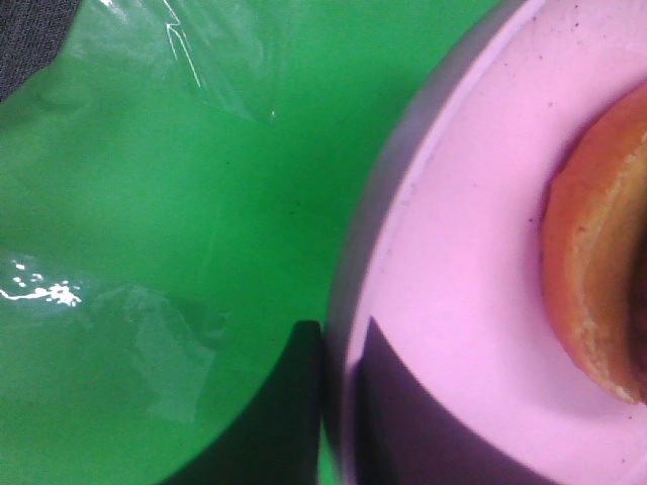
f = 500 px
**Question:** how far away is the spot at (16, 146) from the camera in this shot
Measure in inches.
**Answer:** 7 in.

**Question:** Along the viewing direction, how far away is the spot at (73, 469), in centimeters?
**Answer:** 22 cm or so.

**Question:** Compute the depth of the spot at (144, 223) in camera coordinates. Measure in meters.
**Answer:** Depth: 0.20 m.

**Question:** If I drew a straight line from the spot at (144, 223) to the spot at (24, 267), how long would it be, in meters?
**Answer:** Somewhere around 0.04 m.

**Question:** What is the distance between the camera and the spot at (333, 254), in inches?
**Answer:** Its depth is about 10 in.

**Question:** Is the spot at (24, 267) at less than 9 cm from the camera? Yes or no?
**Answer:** No

